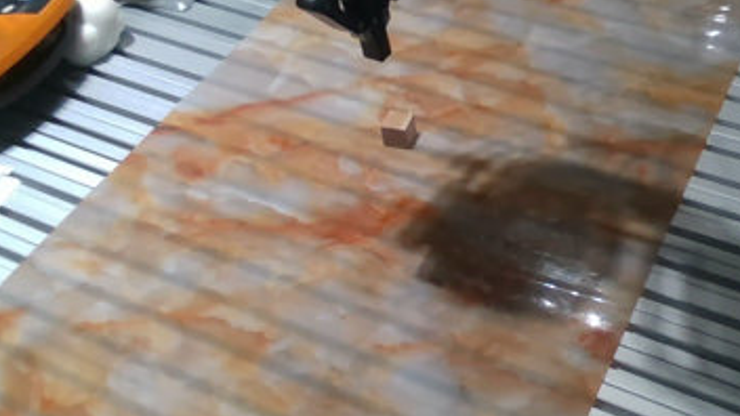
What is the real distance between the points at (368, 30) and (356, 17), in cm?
2.2
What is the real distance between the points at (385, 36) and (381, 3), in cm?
3.2
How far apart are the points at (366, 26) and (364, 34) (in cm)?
1.1
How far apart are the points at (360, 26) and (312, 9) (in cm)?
4.9
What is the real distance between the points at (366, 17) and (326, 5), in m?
0.054
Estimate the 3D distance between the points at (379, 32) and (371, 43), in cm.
1.5
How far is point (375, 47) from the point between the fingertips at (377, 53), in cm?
2.0
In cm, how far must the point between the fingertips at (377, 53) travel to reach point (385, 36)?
2.2
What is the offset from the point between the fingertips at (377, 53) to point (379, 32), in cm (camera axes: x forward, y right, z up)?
-1.5, 0.4, 1.5
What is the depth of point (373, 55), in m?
0.826
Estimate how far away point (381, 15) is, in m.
0.818
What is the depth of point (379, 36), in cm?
81.9
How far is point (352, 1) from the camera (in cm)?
78.4
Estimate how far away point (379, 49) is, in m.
0.824
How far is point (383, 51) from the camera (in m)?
0.841
